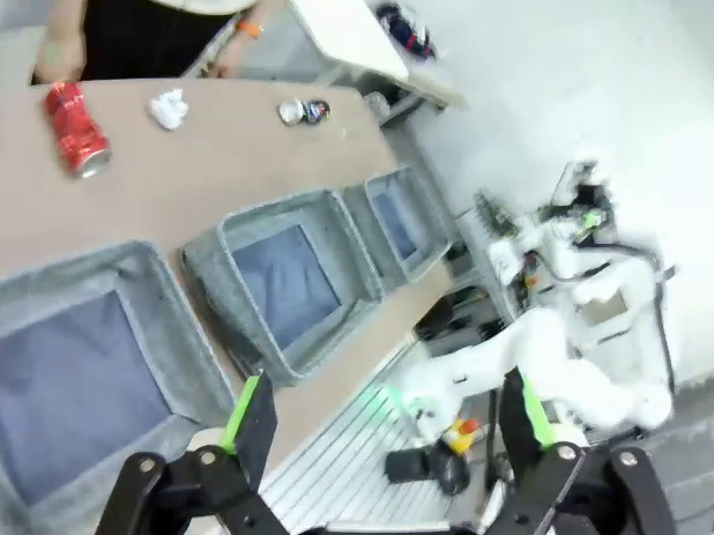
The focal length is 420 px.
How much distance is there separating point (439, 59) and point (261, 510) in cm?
367.6

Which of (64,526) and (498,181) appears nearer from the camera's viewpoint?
(64,526)

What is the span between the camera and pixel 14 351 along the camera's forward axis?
0.301 metres

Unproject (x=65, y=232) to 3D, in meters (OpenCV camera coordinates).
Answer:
(-0.330, -0.040, 0.392)

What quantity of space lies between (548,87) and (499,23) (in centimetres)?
68.2

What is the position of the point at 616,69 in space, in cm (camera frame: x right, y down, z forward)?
(204.7, -158.2, 261.0)

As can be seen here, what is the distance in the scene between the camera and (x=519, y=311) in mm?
1988

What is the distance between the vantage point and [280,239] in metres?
0.656

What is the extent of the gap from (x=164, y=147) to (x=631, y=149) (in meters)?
3.426

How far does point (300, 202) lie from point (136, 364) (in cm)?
36.3

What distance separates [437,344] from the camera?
2.240m

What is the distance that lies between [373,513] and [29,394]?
2.378ft

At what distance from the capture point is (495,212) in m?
2.214

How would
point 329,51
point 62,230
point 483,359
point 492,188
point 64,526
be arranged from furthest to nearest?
1. point 492,188
2. point 329,51
3. point 483,359
4. point 62,230
5. point 64,526

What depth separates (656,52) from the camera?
235.1 centimetres

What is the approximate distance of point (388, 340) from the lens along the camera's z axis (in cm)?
79.9

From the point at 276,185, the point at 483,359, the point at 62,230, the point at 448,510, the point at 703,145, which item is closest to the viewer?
the point at 62,230

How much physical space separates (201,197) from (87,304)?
0.797ft

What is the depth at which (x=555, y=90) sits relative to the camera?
295.1 cm

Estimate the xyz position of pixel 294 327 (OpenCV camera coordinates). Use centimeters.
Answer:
(-9.4, 8.9, 61.4)

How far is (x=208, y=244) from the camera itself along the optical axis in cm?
46.9

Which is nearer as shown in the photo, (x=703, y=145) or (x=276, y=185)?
(x=276, y=185)

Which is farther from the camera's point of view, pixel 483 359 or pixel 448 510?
pixel 448 510
